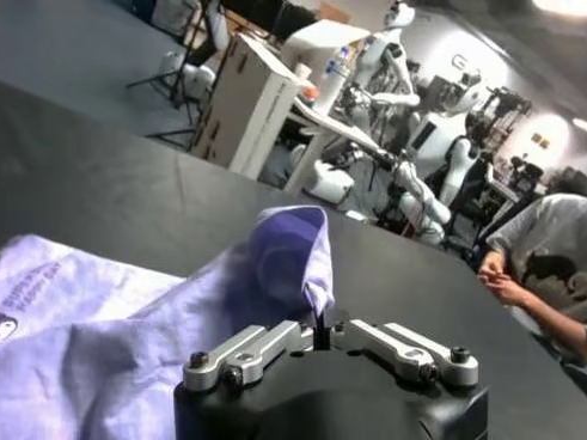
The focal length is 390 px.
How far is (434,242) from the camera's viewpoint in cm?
225.3

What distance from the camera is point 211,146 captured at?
170.4cm

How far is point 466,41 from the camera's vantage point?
18.842 feet

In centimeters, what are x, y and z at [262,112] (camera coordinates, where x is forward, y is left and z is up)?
(131.3, 10.3, 35.6)

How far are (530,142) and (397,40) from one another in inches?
140.04

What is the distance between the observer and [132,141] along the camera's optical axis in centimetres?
55.4

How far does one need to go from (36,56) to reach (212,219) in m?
3.031

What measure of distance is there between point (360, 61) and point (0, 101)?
2.730 m

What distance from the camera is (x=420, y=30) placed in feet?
19.802

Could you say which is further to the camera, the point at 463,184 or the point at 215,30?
the point at 215,30

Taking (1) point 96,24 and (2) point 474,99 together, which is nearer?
(2) point 474,99

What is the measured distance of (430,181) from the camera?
6.975ft

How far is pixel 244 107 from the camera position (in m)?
1.402

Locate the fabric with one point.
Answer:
(277,257)

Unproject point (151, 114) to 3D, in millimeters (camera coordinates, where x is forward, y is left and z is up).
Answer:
(2928, 1053, 782)

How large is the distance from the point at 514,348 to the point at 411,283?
0.658ft

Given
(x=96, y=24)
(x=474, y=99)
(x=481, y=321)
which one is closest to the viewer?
(x=481, y=321)

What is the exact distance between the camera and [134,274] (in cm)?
33.8
